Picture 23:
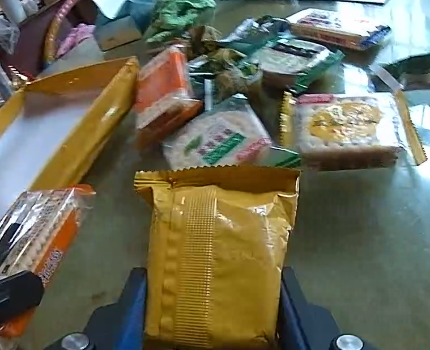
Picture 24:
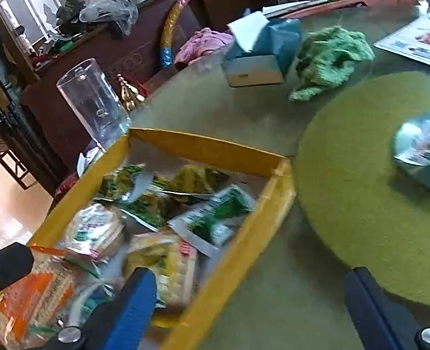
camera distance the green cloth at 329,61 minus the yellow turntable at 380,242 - 0.142 m.
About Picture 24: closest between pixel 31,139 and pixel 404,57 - Pixel 404,57.
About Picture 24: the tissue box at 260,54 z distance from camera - 0.405 m.
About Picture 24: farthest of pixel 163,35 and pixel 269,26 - Pixel 163,35.
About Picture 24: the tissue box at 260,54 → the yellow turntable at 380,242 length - 0.290 m.
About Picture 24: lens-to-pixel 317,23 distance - 0.565 m.
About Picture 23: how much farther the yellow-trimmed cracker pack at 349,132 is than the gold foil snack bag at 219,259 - 0.124 m.
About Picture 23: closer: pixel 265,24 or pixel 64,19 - Pixel 265,24.
